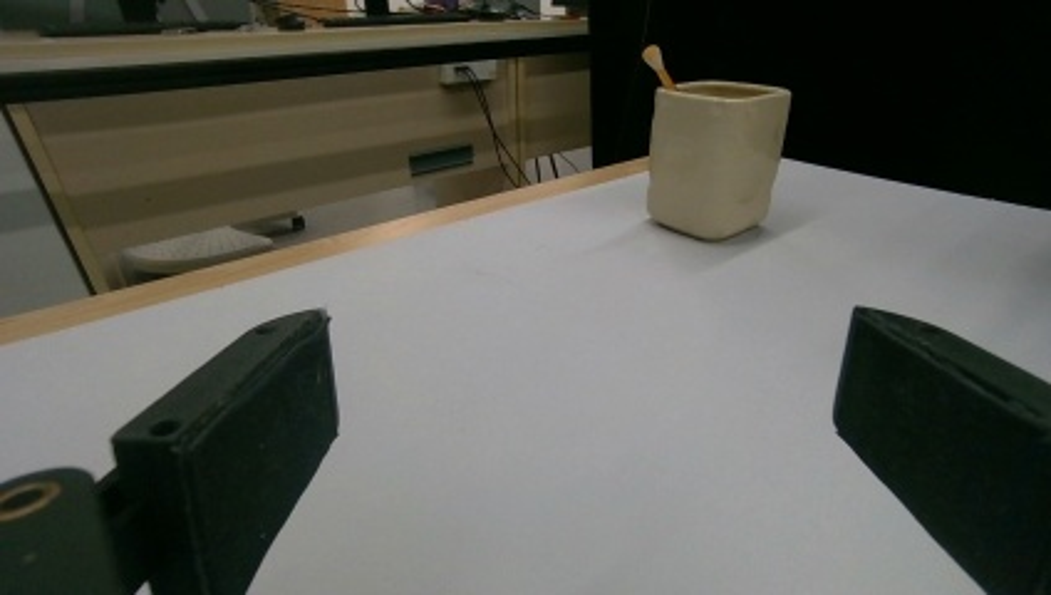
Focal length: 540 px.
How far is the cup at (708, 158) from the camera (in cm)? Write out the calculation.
Physical size ≈ 9.6 cm
Edges: (651, 152), (777, 167)
Size in the image = √((777 − 651)² + (167 − 152)²) = 127 px
Depth = focal length × physical size ÷ size in the image = 540 × 9.6 ÷ 127 = 40.8 cm
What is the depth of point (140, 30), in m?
1.235
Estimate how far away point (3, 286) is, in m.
1.083
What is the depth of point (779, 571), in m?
0.179
